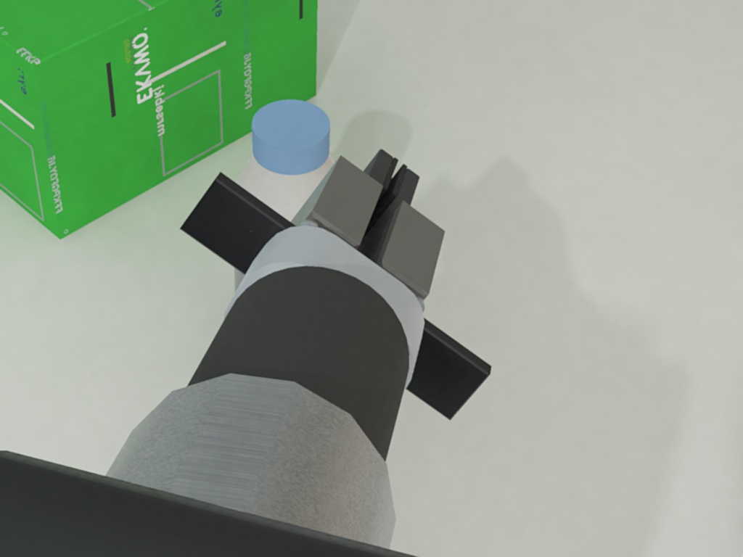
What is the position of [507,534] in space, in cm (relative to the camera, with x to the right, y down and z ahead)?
(5.3, 9.9, 57.0)

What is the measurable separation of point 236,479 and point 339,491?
0.022m

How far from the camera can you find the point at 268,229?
376 mm

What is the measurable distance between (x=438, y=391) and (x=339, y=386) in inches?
3.68

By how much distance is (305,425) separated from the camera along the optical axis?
268 millimetres

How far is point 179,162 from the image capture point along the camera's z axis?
2.325ft

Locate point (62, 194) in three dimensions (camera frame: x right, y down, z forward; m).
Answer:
(-0.139, -0.038, 0.660)

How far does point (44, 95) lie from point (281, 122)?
0.392ft

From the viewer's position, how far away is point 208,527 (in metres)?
0.217

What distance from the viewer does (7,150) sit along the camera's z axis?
2.196ft

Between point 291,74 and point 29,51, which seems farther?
point 291,74

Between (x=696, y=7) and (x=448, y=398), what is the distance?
510mm

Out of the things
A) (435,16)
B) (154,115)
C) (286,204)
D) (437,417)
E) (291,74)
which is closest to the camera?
(286,204)

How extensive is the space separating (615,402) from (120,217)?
24.6 cm

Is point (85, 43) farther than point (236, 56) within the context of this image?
No

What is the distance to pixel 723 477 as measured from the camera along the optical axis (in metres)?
0.594

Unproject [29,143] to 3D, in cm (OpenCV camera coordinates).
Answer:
(-15.1, -6.0, 64.8)

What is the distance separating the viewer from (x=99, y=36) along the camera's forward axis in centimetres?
62.4

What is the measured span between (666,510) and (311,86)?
296 mm

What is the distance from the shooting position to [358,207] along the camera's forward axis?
400mm

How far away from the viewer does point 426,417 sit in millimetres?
610

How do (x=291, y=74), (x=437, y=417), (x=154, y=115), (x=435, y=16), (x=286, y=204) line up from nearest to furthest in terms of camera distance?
(x=286, y=204), (x=437, y=417), (x=154, y=115), (x=291, y=74), (x=435, y=16)
